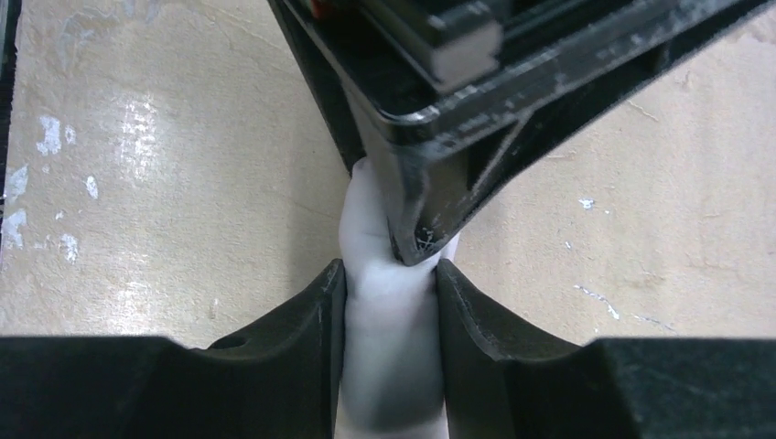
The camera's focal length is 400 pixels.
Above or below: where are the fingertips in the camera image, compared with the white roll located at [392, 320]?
above
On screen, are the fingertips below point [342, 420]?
no
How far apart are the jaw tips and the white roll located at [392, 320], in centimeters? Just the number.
2.8
